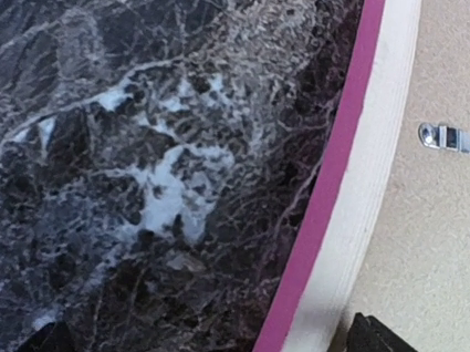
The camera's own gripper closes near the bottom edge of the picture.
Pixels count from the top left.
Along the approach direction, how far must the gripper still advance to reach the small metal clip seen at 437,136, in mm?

Approx. 46 millimeters.

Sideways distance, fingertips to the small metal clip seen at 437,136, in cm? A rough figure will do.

About 8 centimeters right, I think.

